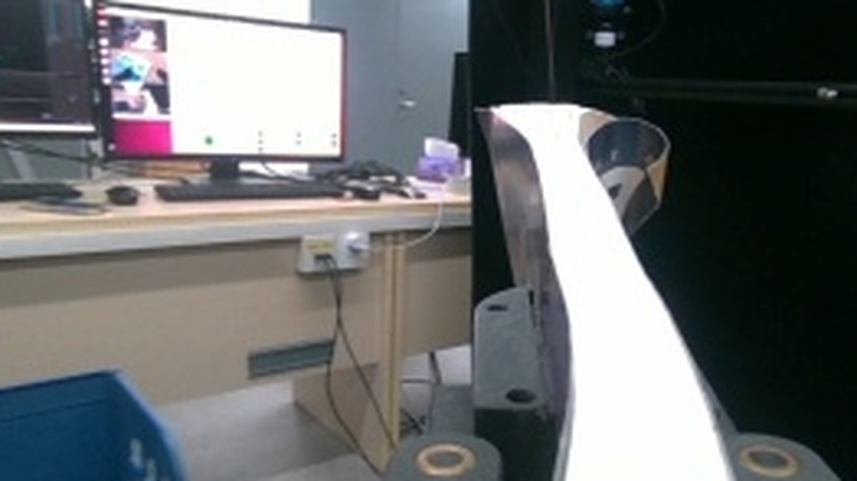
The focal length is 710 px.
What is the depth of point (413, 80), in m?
5.621
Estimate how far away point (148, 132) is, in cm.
171.3
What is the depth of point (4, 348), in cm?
131.3
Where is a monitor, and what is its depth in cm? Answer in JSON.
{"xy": [217, 86], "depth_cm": 177.9}
